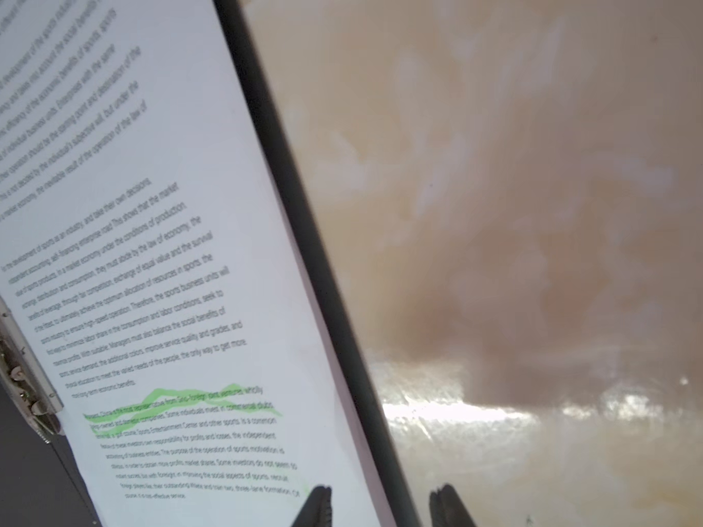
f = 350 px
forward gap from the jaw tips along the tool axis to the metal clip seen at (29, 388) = 117 mm.
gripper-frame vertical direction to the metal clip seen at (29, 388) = Down.
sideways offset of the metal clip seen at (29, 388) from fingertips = 224 mm to the left.
